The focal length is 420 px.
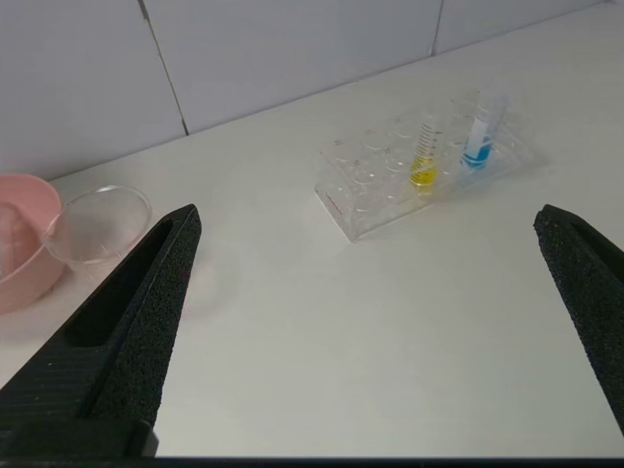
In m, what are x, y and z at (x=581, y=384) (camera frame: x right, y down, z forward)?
(0.227, 0.127, 0.344)

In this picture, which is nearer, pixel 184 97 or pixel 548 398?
pixel 548 398

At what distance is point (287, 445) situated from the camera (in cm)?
33.4

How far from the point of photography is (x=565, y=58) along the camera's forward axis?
642 mm

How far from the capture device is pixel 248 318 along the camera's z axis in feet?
1.32

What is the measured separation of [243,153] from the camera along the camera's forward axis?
0.54m

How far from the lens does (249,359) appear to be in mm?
379

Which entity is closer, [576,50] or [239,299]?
[239,299]

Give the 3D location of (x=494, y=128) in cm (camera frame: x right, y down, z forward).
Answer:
(18.9, -10.9, 42.8)

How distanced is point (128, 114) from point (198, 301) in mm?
255

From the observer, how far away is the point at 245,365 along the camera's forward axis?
1.234ft

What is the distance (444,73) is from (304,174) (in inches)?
11.56

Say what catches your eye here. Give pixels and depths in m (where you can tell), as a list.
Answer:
- blue-tipped tube (479, 139): 0.440 m
- rack (364, 188): 0.480 m
- beaker (98, 224)

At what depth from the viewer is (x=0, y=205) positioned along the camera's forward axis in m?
0.44

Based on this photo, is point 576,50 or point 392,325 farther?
point 576,50

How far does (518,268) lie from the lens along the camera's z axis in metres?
0.42

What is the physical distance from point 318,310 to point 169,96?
32.3 centimetres

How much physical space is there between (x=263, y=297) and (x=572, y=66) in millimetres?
589
